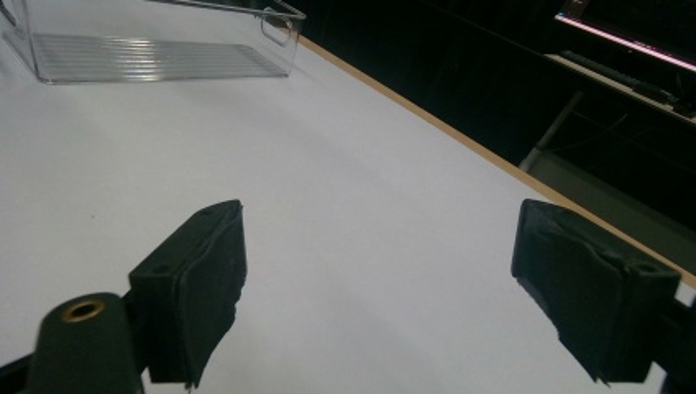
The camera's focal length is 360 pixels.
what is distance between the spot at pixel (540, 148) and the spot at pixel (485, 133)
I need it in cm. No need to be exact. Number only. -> 28
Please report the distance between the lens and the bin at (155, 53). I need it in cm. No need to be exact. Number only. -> 34
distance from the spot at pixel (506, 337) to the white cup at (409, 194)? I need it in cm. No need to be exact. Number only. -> not in the image
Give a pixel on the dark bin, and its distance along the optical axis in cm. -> no dark bin visible
